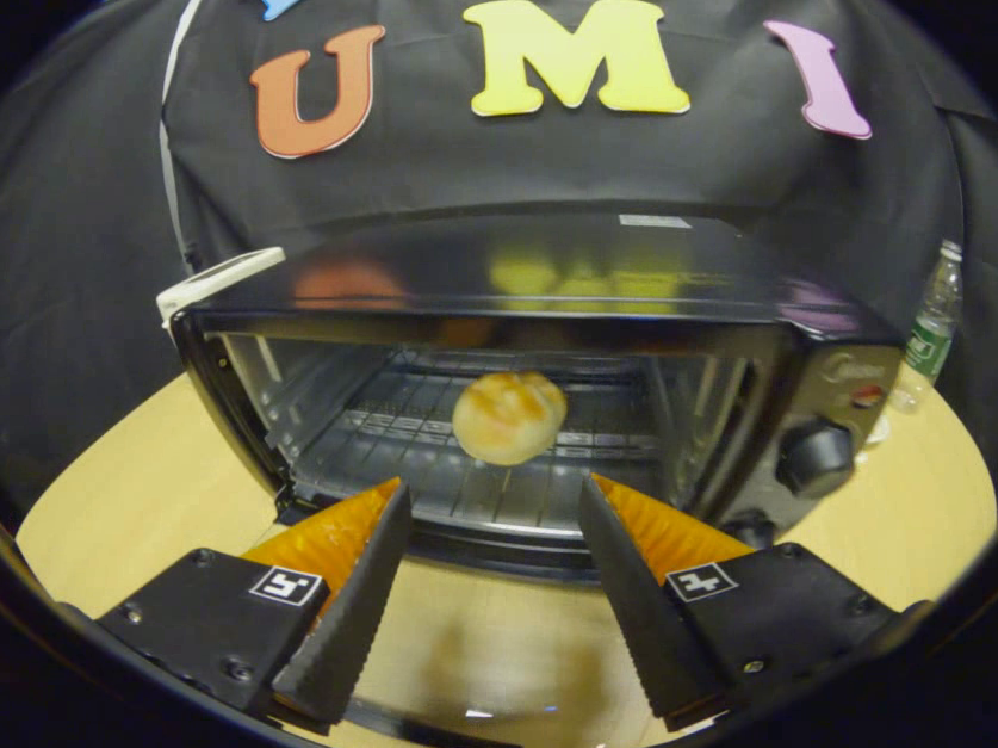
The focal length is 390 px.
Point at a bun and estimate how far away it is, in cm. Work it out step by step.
Pixel: (510, 408)
Endpoints: (452, 421), (564, 416)
Size in the image = sqrt((564 - 452)^2 + (421 - 416)^2) = 112 px
Physical size ≈ 7.2 cm
Depth = focal length * physical size / size in the image = 390 * 7.2 / 112 = 25.1 cm
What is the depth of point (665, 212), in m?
0.543
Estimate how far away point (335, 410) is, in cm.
28.8
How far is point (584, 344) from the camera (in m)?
0.114
